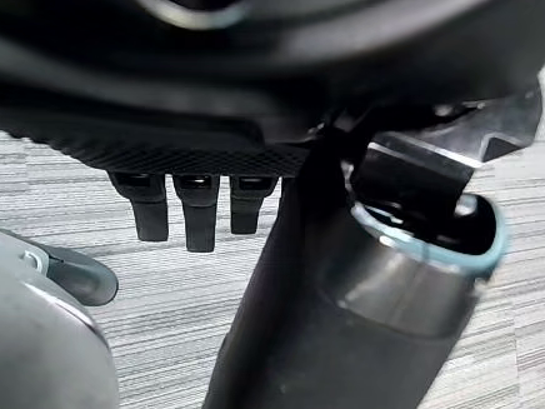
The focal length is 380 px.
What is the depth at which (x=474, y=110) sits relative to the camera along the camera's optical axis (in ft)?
0.224

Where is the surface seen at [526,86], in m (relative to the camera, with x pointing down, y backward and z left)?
(-0.019, -0.068, -0.042)

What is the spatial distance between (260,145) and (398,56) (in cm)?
2.9

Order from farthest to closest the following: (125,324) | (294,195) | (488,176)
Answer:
(488,176), (125,324), (294,195)

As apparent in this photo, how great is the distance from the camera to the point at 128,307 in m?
0.534

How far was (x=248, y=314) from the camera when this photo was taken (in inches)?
3.45

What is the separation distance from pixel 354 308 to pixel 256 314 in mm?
25

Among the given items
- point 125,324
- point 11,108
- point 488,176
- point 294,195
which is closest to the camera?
point 11,108

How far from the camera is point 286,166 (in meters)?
0.089

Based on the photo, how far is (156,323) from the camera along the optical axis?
548mm

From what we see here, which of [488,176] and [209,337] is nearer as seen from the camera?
[209,337]

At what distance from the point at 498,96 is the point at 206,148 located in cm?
5.1

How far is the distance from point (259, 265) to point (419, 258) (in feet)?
0.119

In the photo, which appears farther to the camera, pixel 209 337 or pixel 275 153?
pixel 209 337

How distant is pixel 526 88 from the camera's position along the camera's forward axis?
0.069 metres

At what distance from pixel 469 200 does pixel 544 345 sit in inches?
40.31

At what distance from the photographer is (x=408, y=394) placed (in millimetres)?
77

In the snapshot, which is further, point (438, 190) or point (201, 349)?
point (201, 349)

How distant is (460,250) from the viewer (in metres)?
0.074

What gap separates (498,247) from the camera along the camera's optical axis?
0.246 ft

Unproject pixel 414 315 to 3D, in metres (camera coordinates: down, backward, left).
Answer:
(0.020, -0.067, -0.025)

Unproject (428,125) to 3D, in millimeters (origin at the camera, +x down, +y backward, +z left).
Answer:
(-13, -67, -26)

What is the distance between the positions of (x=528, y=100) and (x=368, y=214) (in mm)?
34
